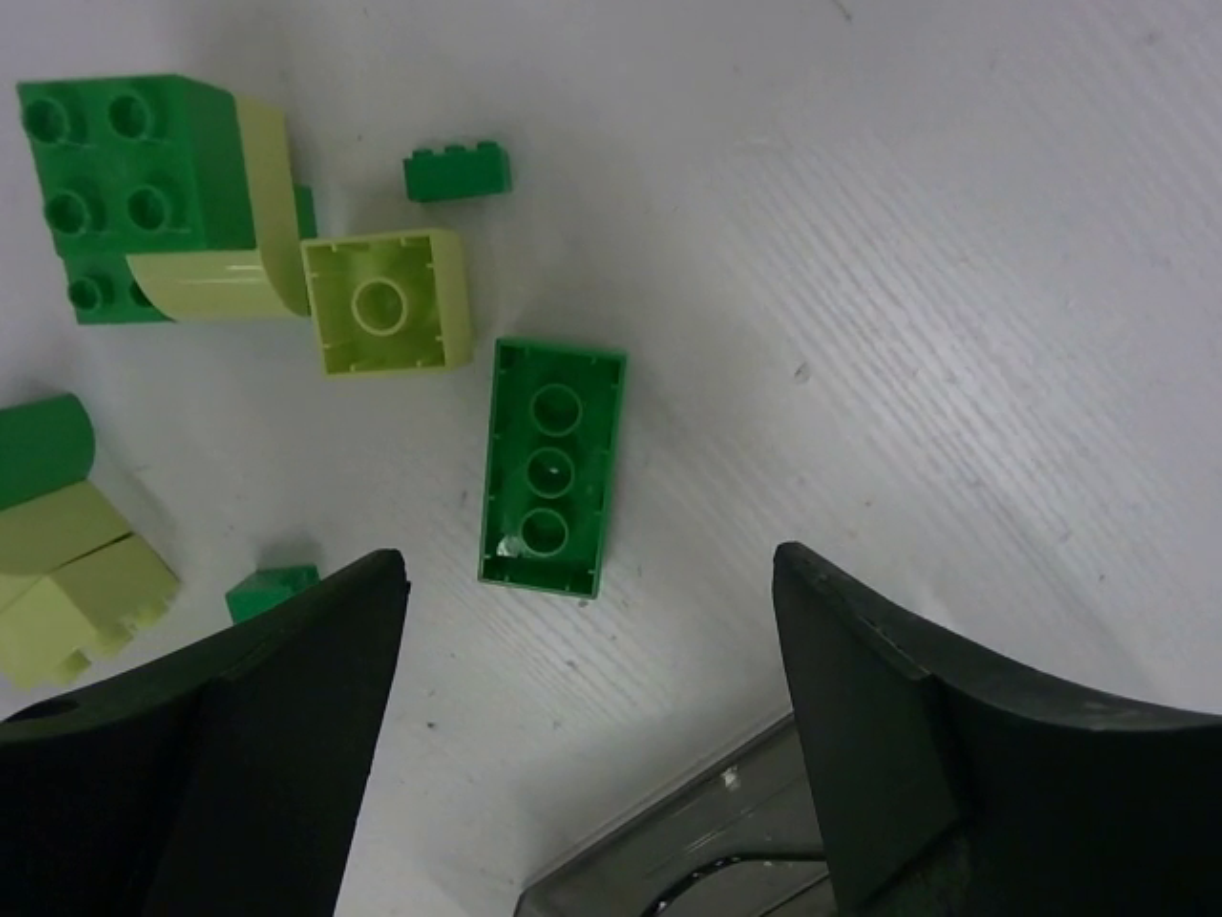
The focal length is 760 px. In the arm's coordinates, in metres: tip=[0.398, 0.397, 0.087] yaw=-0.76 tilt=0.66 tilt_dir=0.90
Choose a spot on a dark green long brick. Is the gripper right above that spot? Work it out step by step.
Dark green long brick: pixel (554, 469)
Where the gripper would land: (605, 506)
Gap right in the image ≈ -0.012 m
Gap up in the image ≈ 0.009 m
Image right, in the arm's axes = (cos(yaw), sin(yaw)) = (cos(-0.76), sin(-0.76)) = (0.725, -0.689)
Image up, in the arm's axes = (-sin(yaw), cos(yaw)) = (0.689, 0.725)
Move = gap right × image right + gap up × image up = -0.012 × (0.725, -0.689) + 0.009 × (0.689, 0.725) = (-0.002, 0.015) m
Target = tip + move = (0.398, 0.397) + (-0.002, 0.015) = (0.396, 0.412) m
Distance to move = √((-0.002)² + 0.015²) = 0.015 m
Lined up (within 0.02 m)? 0.015 < 0.02, so yes
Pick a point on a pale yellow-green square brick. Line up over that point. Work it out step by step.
Pale yellow-green square brick: pixel (386, 300)
Where the gripper would land: (605, 506)
Gap right in the image ≈ -0.048 m
Gap up in the image ≈ 0.051 m
Image right, in the arm's axes = (cos(yaw), sin(yaw)) = (cos(-0.76), sin(-0.76)) = (0.725, -0.689)
Image up, in the arm's axes = (-sin(yaw), cos(yaw)) = (0.689, 0.725)
Move = gap right × image right + gap up × image up = -0.048 × (0.725, -0.689) + 0.051 × (0.689, 0.725) = (0.000, 0.070) m
Target = tip + move = (0.398, 0.397) + (0.000, 0.070) = (0.398, 0.467) m
Distance to move = √(0.000² + 0.070²) = 0.070 m
Lined up before the move (within 0.02 m)? 0.070 ≥ 0.02, so no
